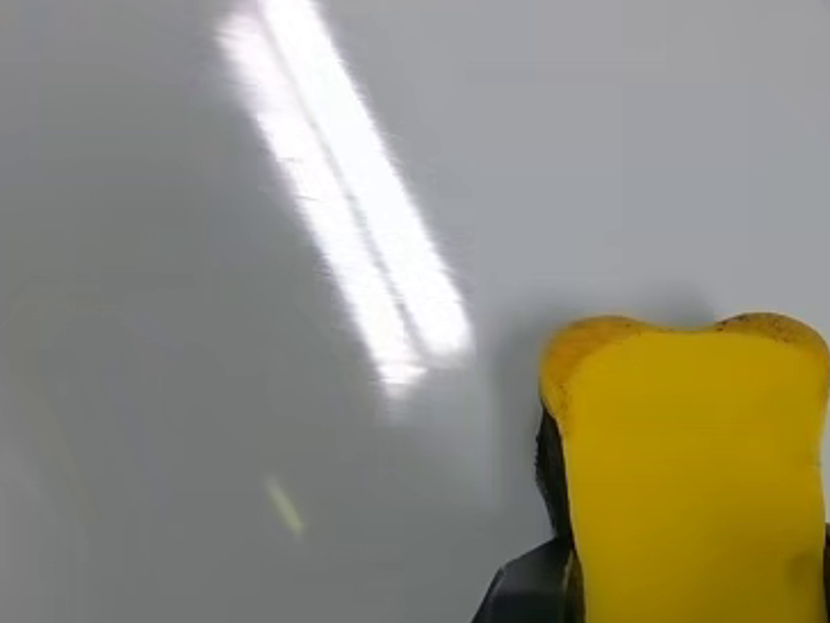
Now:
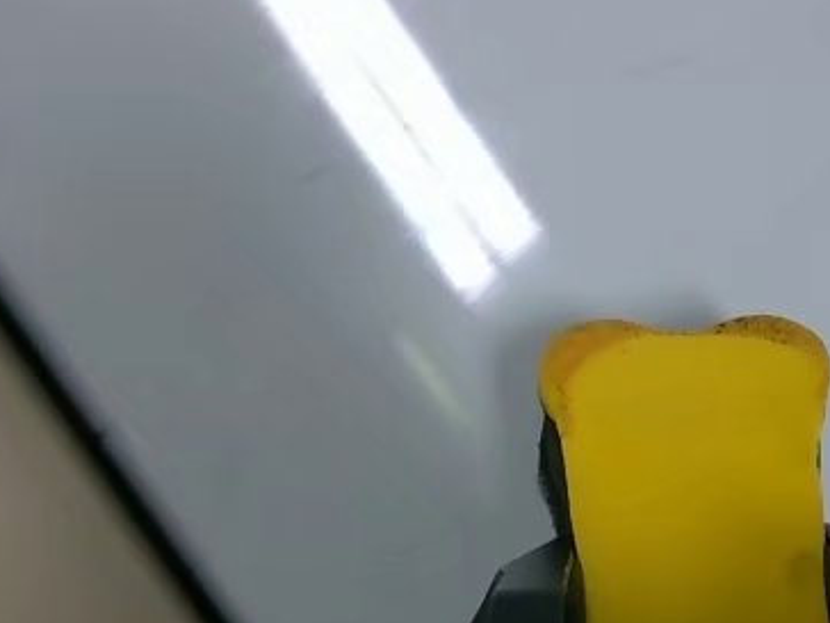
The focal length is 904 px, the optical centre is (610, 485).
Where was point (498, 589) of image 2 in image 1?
on the gripper
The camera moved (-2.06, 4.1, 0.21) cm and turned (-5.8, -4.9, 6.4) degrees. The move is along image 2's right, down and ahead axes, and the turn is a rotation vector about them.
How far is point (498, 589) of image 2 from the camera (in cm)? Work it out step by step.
Same point in image 1: it moves with the camera, so can't triangulate
Depth by eye ≈ 8.2 cm
